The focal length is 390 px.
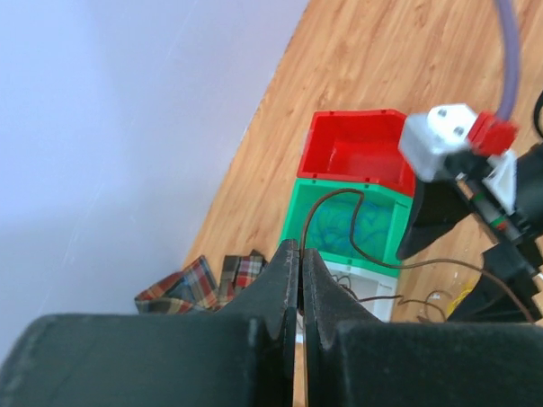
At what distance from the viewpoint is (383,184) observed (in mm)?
550

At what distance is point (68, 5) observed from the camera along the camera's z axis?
528mm

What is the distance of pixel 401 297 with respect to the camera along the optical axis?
1.832ft

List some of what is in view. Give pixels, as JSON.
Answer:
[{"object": "thin dark brown cable", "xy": [352, 220]}]

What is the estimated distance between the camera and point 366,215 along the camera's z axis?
0.624 m

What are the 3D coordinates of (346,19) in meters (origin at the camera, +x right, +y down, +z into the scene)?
(0.154, -0.377, 0.780)

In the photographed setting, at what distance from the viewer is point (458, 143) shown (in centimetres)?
20.8

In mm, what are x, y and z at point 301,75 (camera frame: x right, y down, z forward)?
(63, -263, 797)

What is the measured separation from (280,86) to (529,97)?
46.7cm

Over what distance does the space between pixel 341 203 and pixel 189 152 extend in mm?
300

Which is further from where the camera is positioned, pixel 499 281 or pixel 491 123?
pixel 499 281

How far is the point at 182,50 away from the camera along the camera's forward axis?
67.0cm

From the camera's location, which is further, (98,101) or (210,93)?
(210,93)

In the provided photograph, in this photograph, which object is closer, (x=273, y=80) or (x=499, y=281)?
(x=499, y=281)

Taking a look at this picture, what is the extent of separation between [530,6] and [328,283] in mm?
711

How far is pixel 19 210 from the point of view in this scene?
0.559m

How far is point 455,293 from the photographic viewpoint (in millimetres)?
520

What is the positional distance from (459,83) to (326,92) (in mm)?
244
